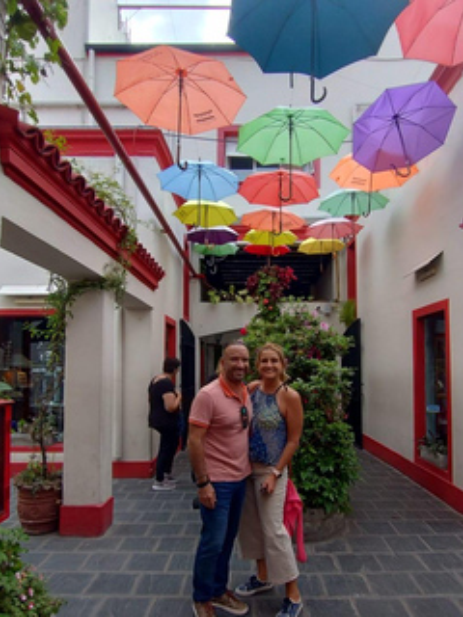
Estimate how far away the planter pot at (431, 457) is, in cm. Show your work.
Opposite edges: (418, 455), (447, 455)
Physical size ≈ 37.9 cm
Size in pixels = 447 - 418 = 29 px
Focal length ≈ 510 px
Depth = focal length * physical size / size in pixels = 510 * 37.9 / 29 = 666.5 cm
